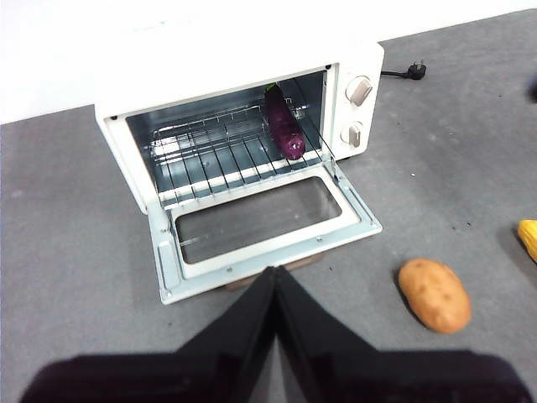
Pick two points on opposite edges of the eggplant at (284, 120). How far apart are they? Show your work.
Physical span ≈ 4.0 cm
Endpoints: (269, 129), (294, 116)
Apparent span = √((294 - 269)² + (129 - 116)²) = 28 px
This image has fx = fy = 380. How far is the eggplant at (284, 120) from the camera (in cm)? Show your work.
Depth = focal length × physical span / apparent span = 380 × 4.0 / 28 = 54.3 cm
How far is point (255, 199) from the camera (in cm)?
60.3
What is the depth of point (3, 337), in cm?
47.4
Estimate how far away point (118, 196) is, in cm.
62.1
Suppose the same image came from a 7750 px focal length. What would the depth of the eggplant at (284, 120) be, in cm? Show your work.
Depth = focal length × physical span / apparent span = 7750 × 4.0 / 28 = 1107.1 cm
